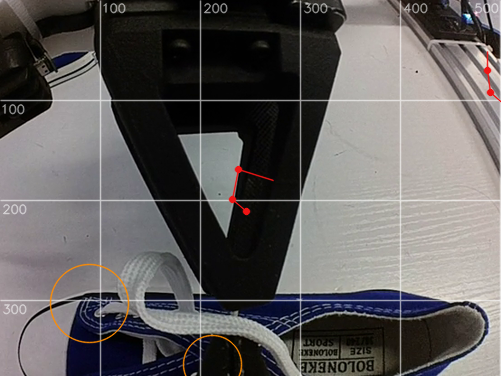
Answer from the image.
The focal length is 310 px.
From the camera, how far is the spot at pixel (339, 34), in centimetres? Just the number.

34.3

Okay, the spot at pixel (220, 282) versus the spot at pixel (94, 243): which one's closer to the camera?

spot at pixel (220, 282)

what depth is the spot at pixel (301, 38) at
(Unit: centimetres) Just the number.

7.3

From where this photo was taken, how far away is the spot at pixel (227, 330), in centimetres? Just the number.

8.0

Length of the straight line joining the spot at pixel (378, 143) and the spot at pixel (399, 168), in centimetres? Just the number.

2.9

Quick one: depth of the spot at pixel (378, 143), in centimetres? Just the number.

24.1

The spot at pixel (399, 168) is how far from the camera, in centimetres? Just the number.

22.4

